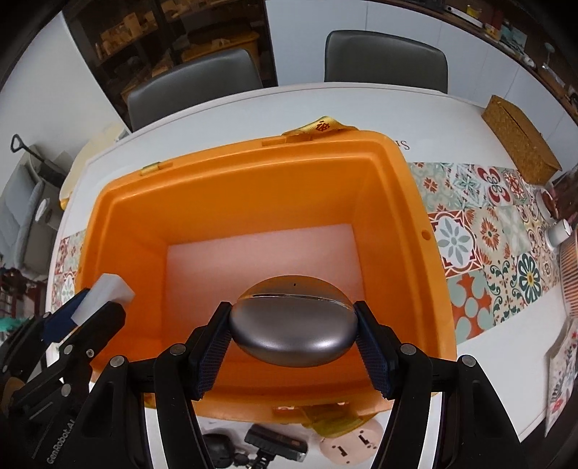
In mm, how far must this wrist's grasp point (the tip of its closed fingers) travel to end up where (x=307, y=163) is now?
115

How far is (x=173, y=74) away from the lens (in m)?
0.376

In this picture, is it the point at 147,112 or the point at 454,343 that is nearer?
the point at 454,343

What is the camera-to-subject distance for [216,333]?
0.287 feet

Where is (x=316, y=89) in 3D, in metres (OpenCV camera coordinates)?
(0.058, -0.377, 0.427)

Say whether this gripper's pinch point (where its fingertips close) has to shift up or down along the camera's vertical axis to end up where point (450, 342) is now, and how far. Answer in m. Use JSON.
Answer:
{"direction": "down", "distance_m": 0.019}

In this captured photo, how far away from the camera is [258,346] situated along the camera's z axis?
9.0 cm

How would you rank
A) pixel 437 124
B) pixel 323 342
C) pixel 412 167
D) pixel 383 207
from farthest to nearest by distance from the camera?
pixel 437 124, pixel 412 167, pixel 383 207, pixel 323 342

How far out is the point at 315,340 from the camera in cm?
8.9

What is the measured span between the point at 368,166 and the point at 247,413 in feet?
0.653

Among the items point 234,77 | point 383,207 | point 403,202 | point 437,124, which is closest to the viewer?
point 403,202

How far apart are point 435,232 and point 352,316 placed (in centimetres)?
25.8

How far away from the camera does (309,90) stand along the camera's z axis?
42.7 centimetres

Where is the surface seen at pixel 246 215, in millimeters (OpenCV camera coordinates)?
(-49, -36, 235)

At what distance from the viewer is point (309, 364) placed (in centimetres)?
9.0

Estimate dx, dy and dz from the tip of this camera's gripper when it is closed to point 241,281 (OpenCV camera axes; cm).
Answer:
(-6.3, 0.3, 13.4)

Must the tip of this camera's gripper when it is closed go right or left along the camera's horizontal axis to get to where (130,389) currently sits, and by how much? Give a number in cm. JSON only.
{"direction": "left", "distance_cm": 5.9}

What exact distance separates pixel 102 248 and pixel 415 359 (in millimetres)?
255

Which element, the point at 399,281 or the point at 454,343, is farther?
the point at 399,281

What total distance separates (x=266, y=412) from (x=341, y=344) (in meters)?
0.057

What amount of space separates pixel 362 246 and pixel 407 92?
1.636ft

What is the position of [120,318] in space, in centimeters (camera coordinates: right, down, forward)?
(-10.7, 4.4, 10.3)

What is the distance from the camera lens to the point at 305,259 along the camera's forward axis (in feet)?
0.868

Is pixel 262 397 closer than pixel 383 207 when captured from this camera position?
Yes

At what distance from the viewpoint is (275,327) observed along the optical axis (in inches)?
3.65

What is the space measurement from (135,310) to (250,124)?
38.0 cm

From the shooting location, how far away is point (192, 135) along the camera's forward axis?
0.399m
